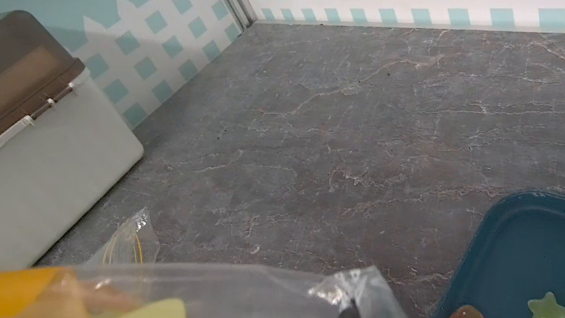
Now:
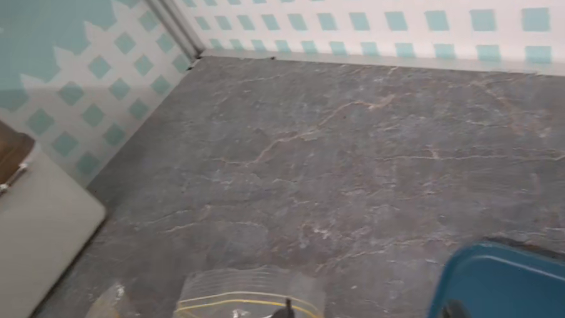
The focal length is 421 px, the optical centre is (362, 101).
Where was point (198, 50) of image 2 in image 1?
[250, 20]
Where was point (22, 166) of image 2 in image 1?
[69, 86]
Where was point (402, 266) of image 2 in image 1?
[437, 214]
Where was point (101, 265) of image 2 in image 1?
[132, 198]
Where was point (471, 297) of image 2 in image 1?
[516, 248]
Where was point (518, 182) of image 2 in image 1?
out of view
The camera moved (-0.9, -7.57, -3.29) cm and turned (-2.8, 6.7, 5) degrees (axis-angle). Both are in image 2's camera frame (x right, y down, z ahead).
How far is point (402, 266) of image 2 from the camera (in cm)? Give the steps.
Same point in image 1: (437, 214)
Lens distortion: small, but non-square pixels can throw off triangulation
Depth by eye ~ 38.4 cm
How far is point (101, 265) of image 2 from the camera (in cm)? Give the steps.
Same point in image 1: (132, 198)
Lens distortion: small, but non-square pixels can throw off triangulation
Depth by eye ~ 51.8 cm
